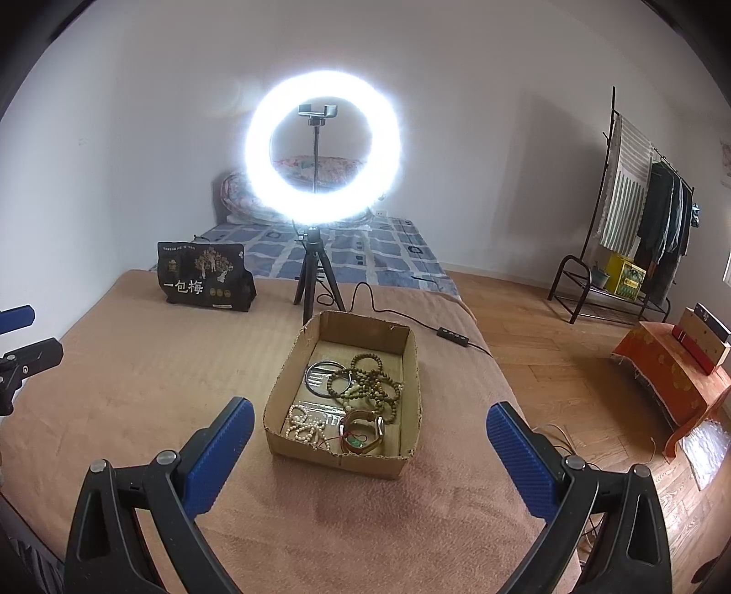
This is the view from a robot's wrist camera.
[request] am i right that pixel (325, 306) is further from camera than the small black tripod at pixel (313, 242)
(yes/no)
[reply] yes
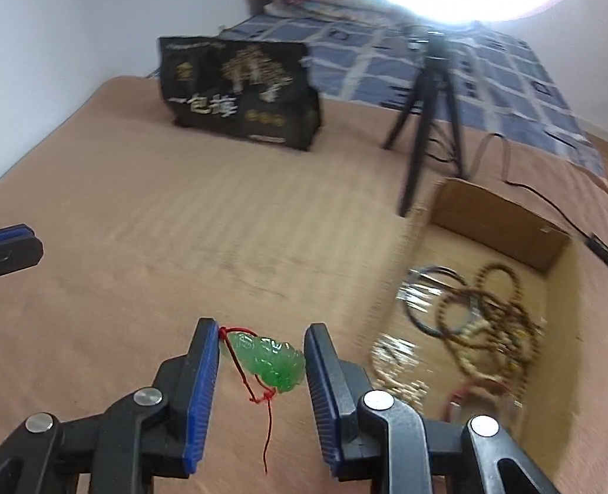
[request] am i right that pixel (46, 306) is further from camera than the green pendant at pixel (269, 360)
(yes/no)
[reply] yes
